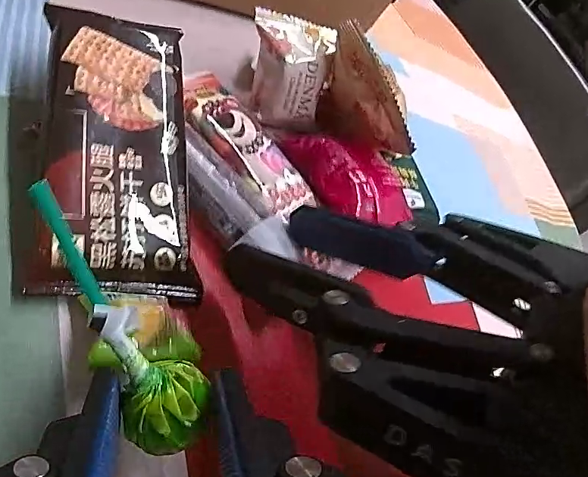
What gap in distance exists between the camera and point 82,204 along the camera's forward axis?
5.27 inches

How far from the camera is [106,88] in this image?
15.1 cm

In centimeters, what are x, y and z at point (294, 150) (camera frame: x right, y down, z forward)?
(0.1, -4.3, 22.5)

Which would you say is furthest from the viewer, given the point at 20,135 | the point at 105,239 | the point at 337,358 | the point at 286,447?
the point at 20,135

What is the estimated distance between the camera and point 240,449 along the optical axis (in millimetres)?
83

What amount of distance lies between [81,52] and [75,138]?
1.52 inches

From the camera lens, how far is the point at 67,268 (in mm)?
131

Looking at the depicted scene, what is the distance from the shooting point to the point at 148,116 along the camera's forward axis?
0.16m

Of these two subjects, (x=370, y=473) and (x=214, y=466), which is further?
(x=370, y=473)

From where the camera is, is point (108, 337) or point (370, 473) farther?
point (370, 473)

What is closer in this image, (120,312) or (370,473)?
(120,312)

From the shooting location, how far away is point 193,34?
0.826 feet

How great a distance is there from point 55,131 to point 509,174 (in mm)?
407

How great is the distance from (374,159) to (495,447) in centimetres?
16.4

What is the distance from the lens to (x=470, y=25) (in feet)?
2.30

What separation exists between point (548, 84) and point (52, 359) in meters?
0.76

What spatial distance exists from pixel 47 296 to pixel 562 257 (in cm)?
18.8

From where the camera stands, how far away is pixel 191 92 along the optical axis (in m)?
0.21

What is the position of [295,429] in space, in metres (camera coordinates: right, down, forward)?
(0.003, 0.070, 0.162)

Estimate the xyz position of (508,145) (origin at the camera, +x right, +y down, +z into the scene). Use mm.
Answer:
(239, -99, 464)

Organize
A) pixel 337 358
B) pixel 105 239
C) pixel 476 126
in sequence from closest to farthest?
pixel 337 358, pixel 105 239, pixel 476 126

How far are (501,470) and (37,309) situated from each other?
0.14m

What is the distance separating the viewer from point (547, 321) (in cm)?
13.8
